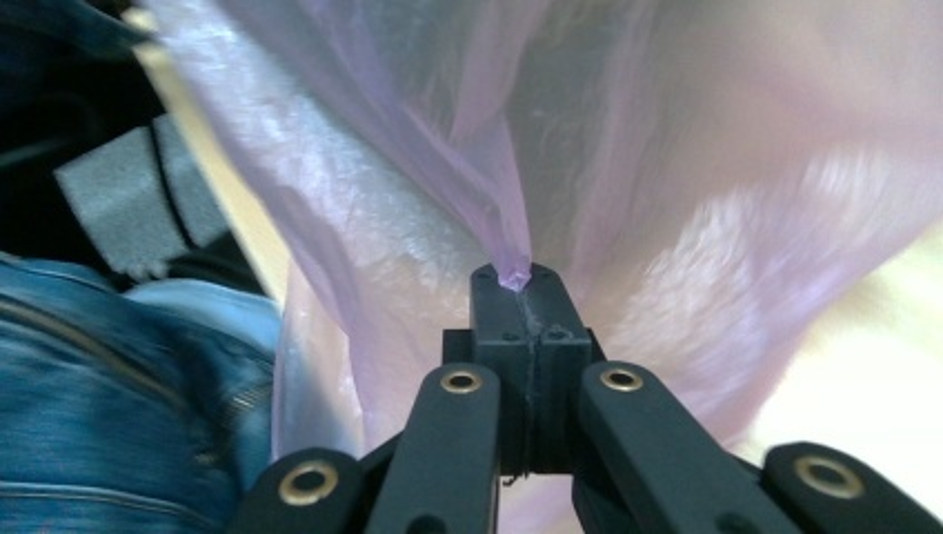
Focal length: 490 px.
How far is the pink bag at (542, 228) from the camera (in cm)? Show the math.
Actual size ≈ 25.1 cm
Edge pixels: (281, 228), (924, 228)
Size in pixels = 924 − 281 = 643 px
Depth = focal length × actual size ÷ size in pixels = 490 × 25.1 ÷ 643 = 19.1 cm
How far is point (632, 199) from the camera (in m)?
0.193
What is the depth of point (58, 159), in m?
0.342
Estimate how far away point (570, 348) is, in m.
0.079
